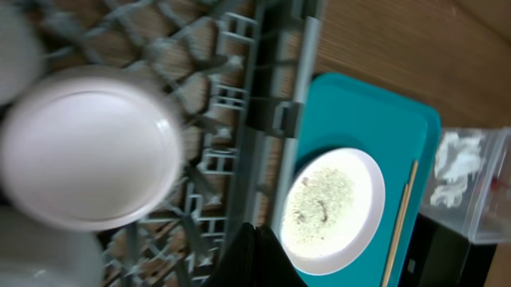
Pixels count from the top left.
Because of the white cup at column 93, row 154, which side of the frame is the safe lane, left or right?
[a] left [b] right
[b]
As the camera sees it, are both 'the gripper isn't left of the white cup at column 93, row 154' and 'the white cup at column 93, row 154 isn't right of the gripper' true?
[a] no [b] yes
[b]
